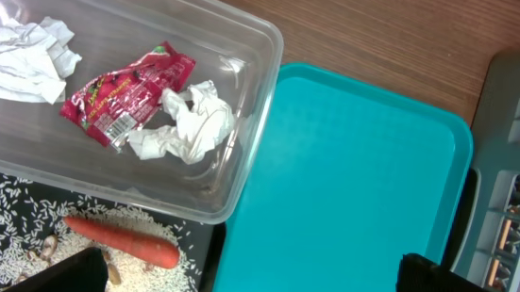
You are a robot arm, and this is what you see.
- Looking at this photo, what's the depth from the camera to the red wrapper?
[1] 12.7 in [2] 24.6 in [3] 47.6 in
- 1
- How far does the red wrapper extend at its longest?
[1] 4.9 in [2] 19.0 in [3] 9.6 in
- 1
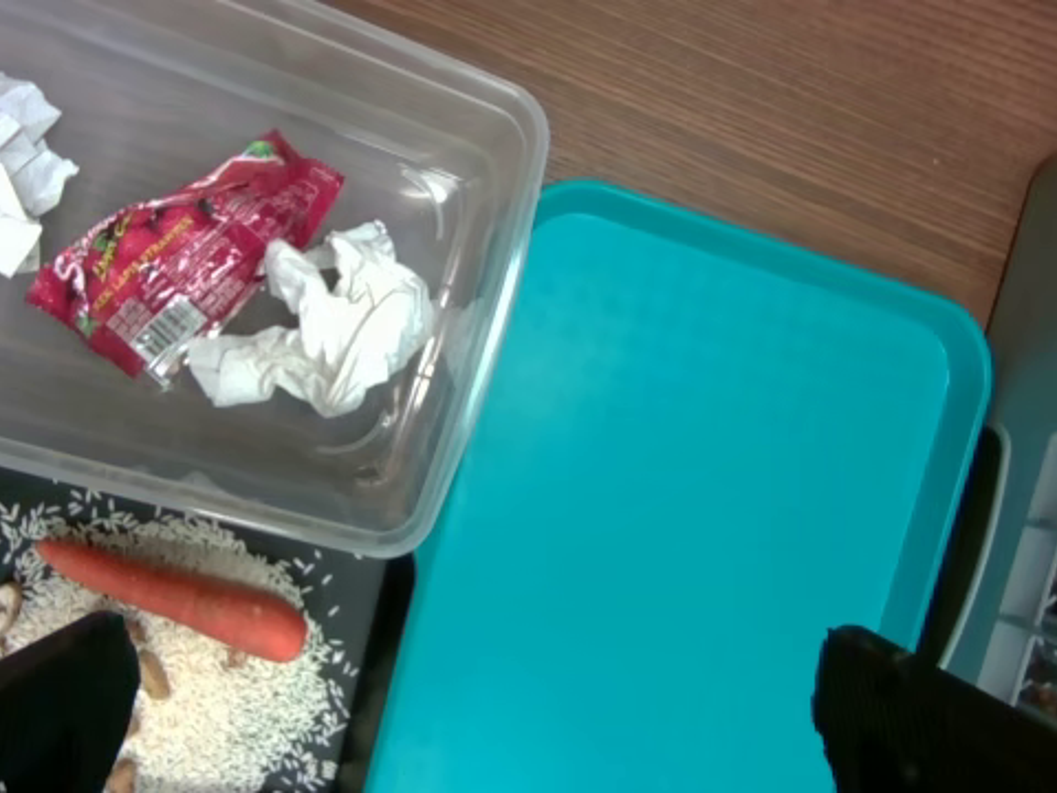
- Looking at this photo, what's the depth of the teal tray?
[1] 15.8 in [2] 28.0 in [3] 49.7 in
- 1
